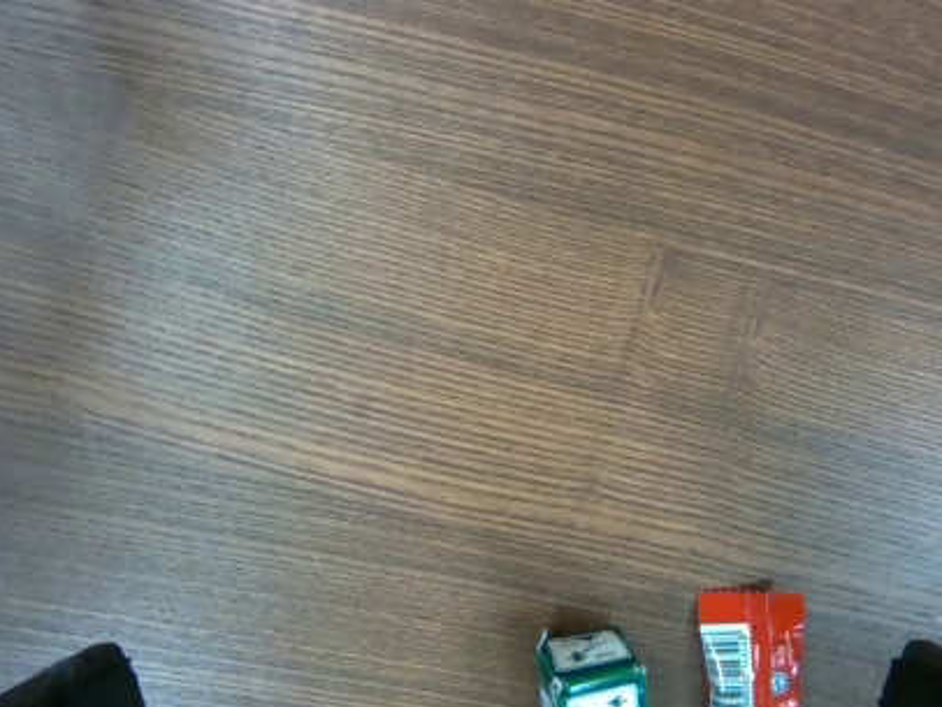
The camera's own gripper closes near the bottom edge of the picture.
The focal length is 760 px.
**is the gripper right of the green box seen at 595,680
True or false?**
false

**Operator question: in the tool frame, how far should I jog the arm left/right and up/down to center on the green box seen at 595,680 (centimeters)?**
2.4 centimeters to the right / 9.5 centimeters down

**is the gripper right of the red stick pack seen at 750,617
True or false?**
false

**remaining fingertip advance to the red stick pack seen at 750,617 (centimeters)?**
roughly 12.3 centimeters

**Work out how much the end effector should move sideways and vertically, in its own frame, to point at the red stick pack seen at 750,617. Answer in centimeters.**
7.7 centimeters to the right / 9.5 centimeters down

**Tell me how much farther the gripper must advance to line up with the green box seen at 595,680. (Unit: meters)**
roughly 0.095 meters

